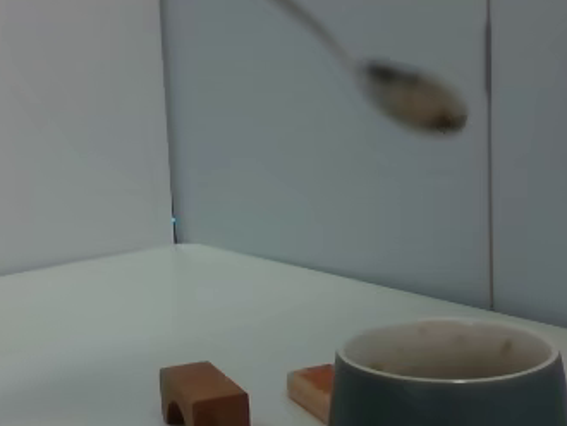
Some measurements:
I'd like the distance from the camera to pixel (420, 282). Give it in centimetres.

80.4

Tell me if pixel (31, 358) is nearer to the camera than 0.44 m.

No.

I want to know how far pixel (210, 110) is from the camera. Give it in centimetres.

98.3

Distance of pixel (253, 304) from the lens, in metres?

0.805

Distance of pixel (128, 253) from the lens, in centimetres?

102.6

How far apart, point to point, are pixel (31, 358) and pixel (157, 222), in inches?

14.6

